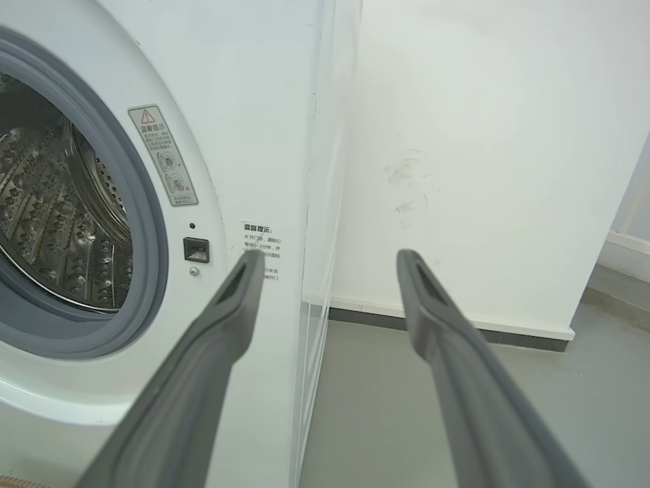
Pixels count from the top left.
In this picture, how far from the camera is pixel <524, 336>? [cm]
93.4 cm

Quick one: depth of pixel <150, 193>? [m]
0.287 m

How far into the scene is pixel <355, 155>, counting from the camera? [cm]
83.4 cm

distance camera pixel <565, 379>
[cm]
83.6 cm

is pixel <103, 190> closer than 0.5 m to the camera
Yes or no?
no

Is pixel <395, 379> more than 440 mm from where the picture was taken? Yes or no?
yes

